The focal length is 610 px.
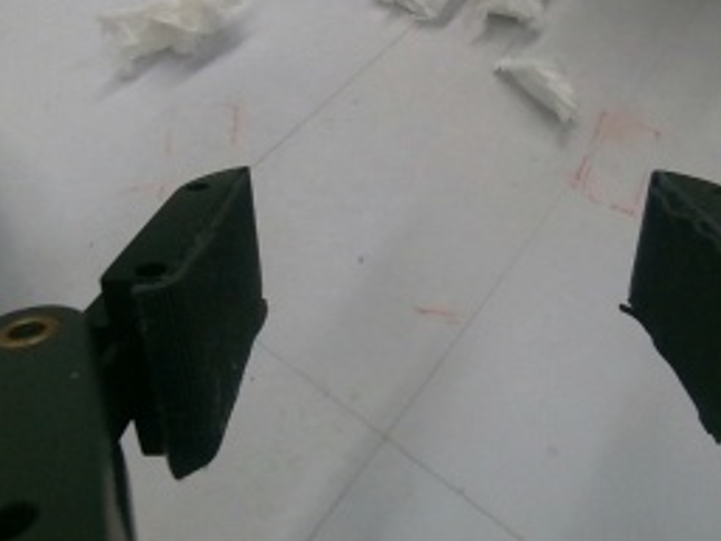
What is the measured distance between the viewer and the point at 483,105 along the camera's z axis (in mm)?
235

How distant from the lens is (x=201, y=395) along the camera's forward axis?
86mm

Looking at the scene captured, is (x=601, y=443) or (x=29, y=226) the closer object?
(x=601, y=443)

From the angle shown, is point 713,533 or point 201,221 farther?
point 713,533

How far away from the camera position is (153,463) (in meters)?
0.170

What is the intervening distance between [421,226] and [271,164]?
0.189 feet

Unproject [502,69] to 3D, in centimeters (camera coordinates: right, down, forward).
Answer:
(5.7, -8.1, 24.1)

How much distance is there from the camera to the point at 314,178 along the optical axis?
0.217 metres

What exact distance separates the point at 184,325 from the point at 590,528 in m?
0.132

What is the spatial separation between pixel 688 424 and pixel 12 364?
0.175m

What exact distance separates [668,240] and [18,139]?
21.6 centimetres

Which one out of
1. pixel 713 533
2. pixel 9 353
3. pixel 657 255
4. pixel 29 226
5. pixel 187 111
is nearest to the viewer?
pixel 9 353

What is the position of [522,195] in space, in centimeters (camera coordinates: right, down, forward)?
(5.8, -2.7, 21.4)

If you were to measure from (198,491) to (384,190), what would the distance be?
0.368ft

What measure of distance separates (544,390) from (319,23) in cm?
17.3

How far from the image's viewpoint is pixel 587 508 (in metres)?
0.163

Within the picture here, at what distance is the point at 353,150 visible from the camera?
0.223 meters

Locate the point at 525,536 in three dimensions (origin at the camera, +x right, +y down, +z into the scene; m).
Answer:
(0.044, 0.071, 0.160)

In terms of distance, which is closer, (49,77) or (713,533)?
(713,533)

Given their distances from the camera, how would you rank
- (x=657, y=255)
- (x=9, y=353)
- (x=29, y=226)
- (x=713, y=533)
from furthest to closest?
(x=29, y=226) → (x=713, y=533) → (x=657, y=255) → (x=9, y=353)

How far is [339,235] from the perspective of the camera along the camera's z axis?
8.10 inches

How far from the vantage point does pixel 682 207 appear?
0.093m

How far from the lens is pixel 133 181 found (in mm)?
215
